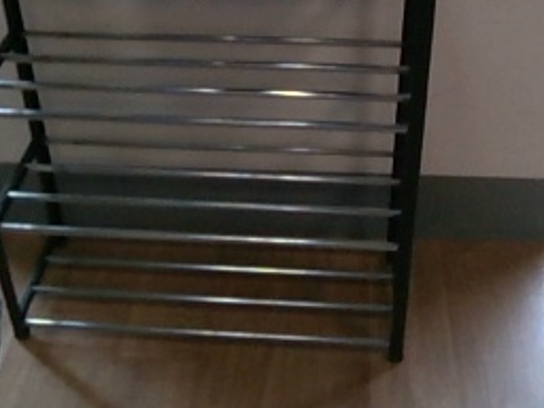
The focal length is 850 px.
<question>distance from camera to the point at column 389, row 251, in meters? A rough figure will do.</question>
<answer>roughly 1.19 meters</answer>
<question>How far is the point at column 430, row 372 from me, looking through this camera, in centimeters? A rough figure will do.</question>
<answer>roughly 104 centimeters</answer>
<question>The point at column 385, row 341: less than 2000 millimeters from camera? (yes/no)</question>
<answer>yes</answer>
